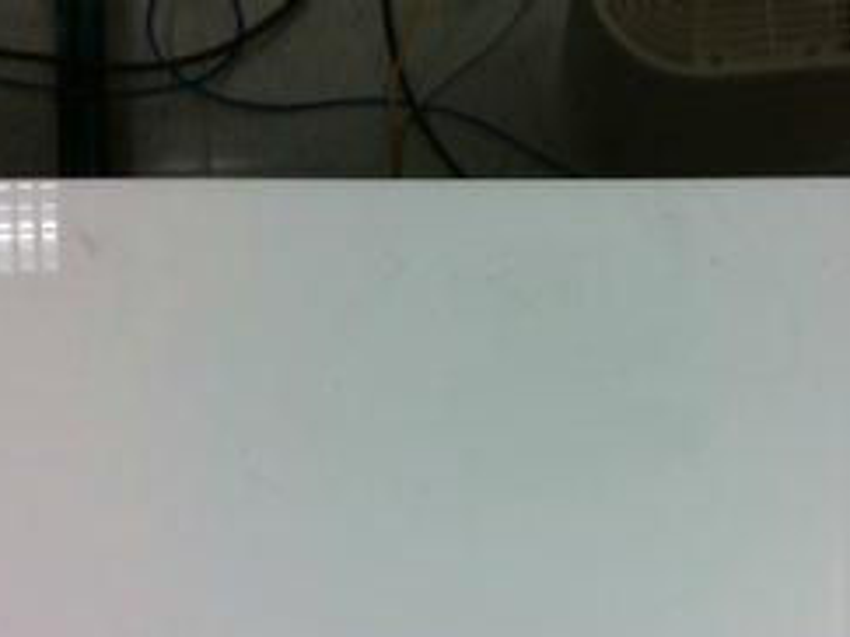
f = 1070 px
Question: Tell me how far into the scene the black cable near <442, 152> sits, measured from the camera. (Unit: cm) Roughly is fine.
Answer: approximately 127cm

